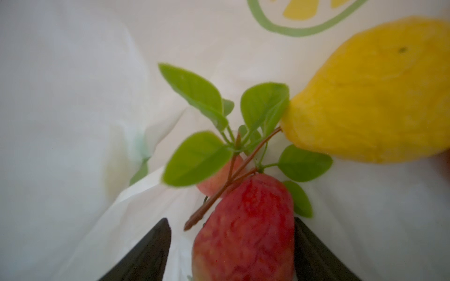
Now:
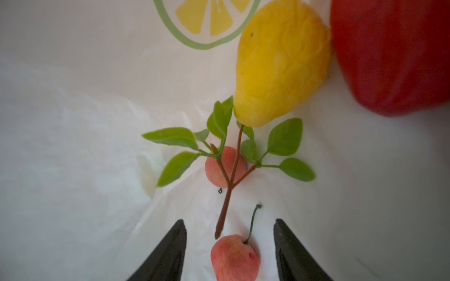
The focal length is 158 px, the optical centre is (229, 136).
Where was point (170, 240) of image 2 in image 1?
on the gripper
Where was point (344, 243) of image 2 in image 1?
out of view
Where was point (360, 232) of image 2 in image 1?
out of view
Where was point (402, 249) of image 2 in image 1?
out of view
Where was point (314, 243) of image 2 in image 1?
out of view
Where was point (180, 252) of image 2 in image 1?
on the gripper
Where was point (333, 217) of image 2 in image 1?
out of view
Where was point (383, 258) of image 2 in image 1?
out of view
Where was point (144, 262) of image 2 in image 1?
on the gripper
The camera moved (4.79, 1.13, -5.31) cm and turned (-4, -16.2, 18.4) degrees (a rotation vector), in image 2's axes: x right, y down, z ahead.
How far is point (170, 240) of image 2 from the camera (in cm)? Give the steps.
Same point in image 1: it moves with the camera, so can't triangulate
Depth by eye ≈ 7.3 cm
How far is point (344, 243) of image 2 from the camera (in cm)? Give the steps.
Same point in image 1: out of view, so can't triangulate
Depth by eye ≈ 8.7 cm
